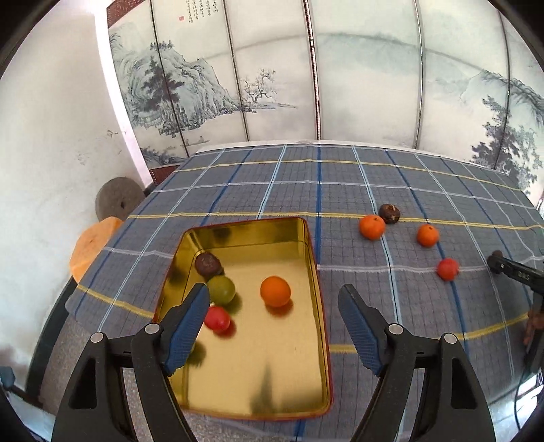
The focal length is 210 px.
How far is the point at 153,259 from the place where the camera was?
31.9 cm

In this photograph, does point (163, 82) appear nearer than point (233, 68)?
No

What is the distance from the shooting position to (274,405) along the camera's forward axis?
15.2 cm

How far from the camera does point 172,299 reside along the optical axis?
0.227 metres

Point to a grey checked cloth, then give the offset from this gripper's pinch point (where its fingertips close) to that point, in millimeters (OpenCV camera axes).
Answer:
(340, 184), offset (142, -131, 284)

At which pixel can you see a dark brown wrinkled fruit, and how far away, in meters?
[207, 264], 0.267 meters

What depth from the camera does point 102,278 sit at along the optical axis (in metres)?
0.295

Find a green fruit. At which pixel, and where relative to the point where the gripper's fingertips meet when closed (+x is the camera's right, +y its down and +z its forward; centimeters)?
(222,290), offset (-5.8, 3.5, 10.0)

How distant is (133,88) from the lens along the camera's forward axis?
100.1 centimetres

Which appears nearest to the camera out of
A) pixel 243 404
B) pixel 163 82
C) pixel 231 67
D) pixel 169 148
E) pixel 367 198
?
pixel 243 404

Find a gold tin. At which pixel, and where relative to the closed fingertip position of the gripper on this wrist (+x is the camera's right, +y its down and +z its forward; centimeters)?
[306,374], offset (3.4, 11.2, 4.3)

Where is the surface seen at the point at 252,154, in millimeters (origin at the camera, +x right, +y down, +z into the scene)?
(-61, -223, 587)

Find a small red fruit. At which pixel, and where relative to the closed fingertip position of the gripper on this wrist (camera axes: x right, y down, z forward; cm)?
(448, 269), offset (23.8, 1.8, 7.5)

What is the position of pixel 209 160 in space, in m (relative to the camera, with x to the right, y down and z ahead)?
(-0.195, -0.214, 0.600)

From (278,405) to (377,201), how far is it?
364 mm

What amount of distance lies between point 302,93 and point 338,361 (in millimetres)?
1001

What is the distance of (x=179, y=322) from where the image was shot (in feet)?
0.241

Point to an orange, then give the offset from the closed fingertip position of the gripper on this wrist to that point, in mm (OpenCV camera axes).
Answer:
[275, 291], offset (4, 32, 92)

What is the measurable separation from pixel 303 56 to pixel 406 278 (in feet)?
3.057

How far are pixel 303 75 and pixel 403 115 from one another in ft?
1.618

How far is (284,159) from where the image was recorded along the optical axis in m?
0.531

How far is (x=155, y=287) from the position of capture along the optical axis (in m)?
0.275
